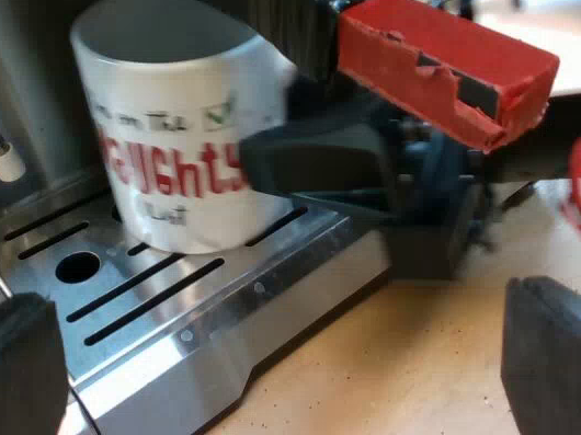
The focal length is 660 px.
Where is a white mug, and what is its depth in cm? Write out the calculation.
Location: (180, 118)
Endpoints: (98, 141), (289, 90)
Span in the image = √((289 − 98)² + (141 − 90)²) = 198 px
Actual span ≈ 8.0 cm
Distance from the camera = focal length × actual span ÷ span in the image = 660 × 8.0 ÷ 198 = 26.7 cm
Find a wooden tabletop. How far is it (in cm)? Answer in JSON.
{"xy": [421, 359], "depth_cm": 30.8}
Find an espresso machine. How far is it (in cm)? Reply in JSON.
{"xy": [4, 8], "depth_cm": 27.6}
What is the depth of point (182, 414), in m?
0.268
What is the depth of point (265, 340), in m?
0.284
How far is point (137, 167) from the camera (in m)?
0.269
